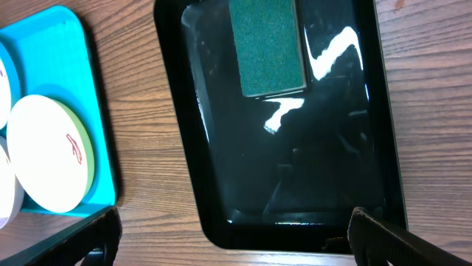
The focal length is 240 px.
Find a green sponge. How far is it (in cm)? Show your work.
Position in the image: (262, 18)
Opposite edges: (236, 49), (298, 40)
Span in pixels = √((298 − 236)² + (49 − 40)²) = 63 px
Actual span ≈ 5.5 cm
Depth = focal length × actual span / span in pixels = 240 × 5.5 / 63 = 21.0 cm
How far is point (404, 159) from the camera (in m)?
0.212
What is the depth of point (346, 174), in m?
0.232
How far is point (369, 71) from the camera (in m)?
0.208
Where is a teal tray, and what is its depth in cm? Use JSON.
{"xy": [43, 41], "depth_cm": 35.9}
